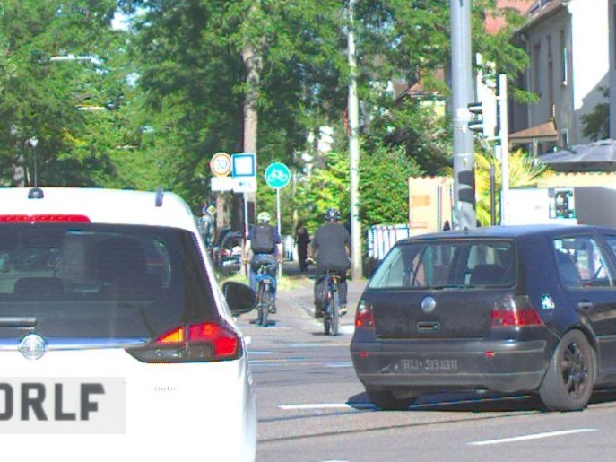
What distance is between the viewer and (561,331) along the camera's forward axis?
22247 mm

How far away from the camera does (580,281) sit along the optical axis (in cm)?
2252

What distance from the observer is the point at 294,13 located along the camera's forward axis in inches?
3049

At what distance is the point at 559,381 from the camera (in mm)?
22295

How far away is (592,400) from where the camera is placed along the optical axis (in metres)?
22.6

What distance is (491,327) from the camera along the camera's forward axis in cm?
2216

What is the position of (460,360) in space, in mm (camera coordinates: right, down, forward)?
(1110, 937, 22399)

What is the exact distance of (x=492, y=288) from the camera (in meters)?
22.3

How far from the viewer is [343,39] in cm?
7806

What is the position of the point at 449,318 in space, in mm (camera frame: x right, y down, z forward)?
(1033, 629, 22376)

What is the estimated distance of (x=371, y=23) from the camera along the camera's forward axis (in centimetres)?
7768

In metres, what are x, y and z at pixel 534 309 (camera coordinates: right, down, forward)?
(1.64, 0.57, 22.26)
